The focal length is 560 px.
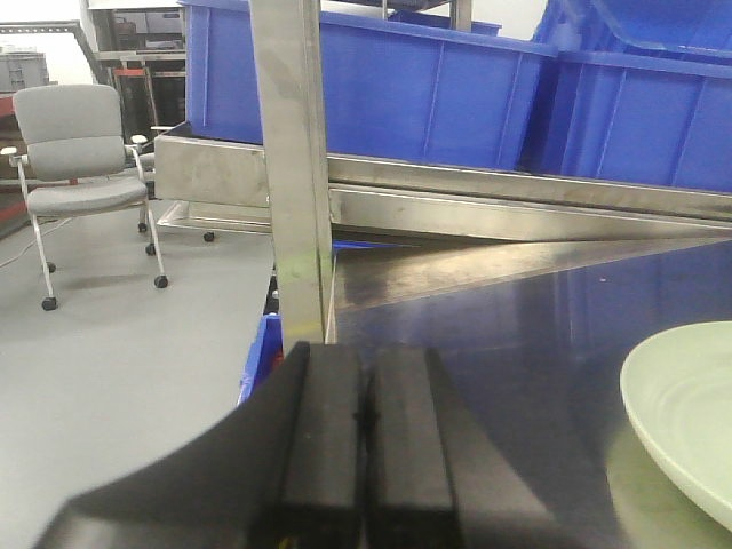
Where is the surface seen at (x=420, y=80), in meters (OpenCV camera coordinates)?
(0.082, -0.206, 0.687)

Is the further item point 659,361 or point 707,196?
point 707,196

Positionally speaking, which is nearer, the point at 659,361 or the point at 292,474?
the point at 292,474

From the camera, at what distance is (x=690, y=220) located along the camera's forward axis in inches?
27.64

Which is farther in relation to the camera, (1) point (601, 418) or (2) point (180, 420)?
(2) point (180, 420)

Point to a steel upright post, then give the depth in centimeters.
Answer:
(292, 172), 57.5 centimeters

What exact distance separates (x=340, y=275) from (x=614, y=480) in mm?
351

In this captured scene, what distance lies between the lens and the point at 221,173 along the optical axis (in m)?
0.631

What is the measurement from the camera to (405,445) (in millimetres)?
81

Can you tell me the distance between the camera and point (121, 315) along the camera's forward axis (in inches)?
96.34

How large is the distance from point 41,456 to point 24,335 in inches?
31.83

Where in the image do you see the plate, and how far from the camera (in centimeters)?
(686,424), 32.4 centimeters

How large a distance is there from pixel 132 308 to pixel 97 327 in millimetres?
193

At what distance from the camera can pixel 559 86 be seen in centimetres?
72.0

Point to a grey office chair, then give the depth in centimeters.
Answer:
(74, 150), 268.6 centimeters

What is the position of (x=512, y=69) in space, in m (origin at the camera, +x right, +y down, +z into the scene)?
(0.194, -0.219, 0.686)

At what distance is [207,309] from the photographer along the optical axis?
2.476 metres

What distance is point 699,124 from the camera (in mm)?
656

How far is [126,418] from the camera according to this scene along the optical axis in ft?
5.850

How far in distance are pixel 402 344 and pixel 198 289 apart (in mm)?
2367
